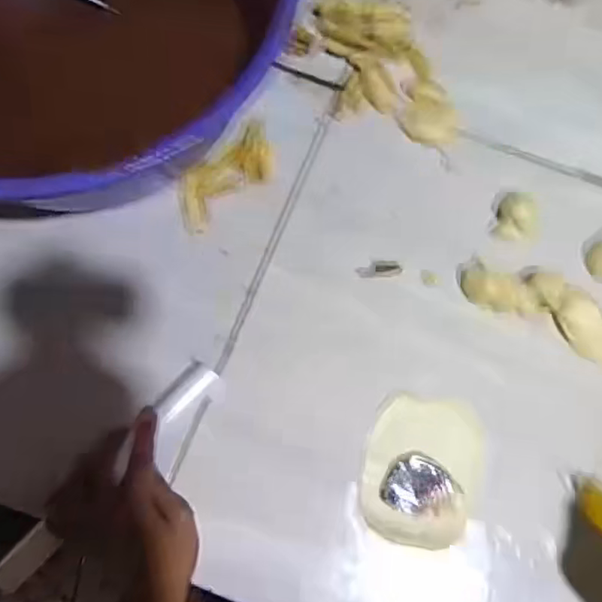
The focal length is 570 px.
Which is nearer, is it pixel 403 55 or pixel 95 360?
pixel 95 360

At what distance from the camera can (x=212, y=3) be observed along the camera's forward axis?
70.8cm

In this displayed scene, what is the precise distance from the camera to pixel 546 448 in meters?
0.511

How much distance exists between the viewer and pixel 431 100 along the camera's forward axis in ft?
1.985

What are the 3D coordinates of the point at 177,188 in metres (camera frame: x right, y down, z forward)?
(-0.122, -0.111, 0.566)

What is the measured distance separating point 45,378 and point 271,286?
0.736 feet

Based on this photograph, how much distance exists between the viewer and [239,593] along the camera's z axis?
17.95 inches

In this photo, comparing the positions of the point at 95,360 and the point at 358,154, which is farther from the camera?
the point at 358,154

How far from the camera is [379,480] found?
501mm

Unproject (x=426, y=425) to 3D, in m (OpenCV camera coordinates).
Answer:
(0.112, 0.111, 0.514)

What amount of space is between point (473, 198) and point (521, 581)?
14.06 inches

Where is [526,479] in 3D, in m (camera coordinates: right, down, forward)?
(0.198, 0.157, 0.505)

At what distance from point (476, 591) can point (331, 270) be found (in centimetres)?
30.7

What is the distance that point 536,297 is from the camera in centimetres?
53.9

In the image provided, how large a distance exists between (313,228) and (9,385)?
31.9 cm

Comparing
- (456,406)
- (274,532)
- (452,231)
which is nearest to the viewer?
(274,532)

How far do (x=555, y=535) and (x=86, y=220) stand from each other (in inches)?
19.92

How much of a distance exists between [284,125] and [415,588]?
451mm

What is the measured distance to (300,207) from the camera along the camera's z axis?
22.61 inches

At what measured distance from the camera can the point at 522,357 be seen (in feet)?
1.748

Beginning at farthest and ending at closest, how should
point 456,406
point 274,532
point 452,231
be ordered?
1. point 452,231
2. point 456,406
3. point 274,532

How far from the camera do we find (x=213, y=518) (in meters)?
0.464

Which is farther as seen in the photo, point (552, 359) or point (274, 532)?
point (552, 359)
